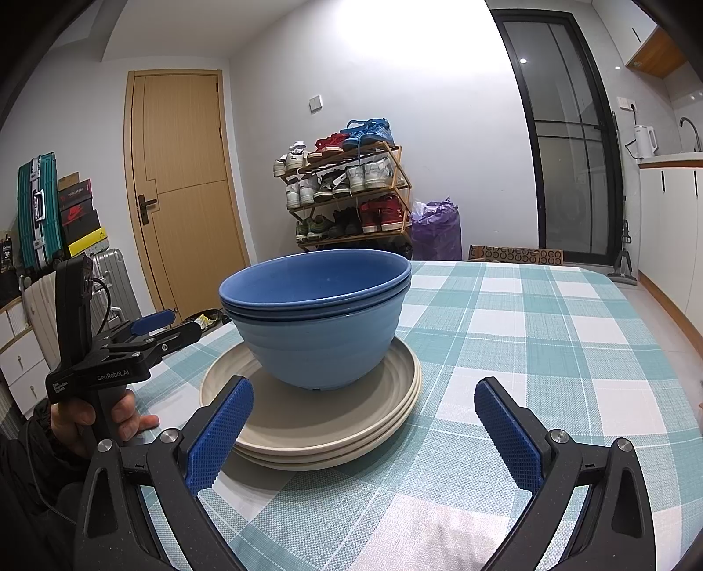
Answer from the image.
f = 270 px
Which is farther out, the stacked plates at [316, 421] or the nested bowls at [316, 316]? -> The stacked plates.
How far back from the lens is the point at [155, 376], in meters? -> 0.311 meters.
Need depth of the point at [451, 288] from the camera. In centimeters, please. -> 46.5 centimeters.
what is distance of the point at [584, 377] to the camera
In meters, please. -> 0.193 meters.
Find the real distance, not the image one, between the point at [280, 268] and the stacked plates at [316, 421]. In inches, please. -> 6.8 inches.
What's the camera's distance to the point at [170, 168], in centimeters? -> 142.7 centimeters.
